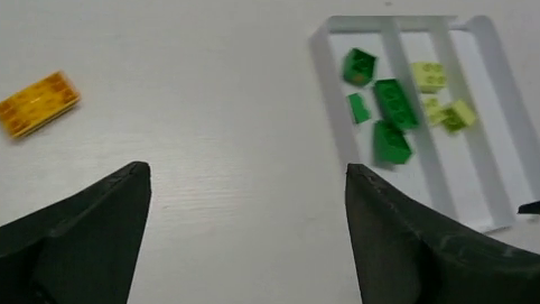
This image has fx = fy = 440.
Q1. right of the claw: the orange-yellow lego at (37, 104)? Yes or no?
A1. No

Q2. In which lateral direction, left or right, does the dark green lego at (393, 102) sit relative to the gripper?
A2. Right

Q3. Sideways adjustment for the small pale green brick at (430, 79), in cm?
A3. Right by 20.9 cm

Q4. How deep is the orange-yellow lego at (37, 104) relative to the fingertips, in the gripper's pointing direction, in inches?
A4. 6.5 in

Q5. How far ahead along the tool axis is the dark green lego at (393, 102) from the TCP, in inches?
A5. 10.2 in

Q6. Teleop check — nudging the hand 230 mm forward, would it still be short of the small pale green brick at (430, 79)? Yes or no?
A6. Yes

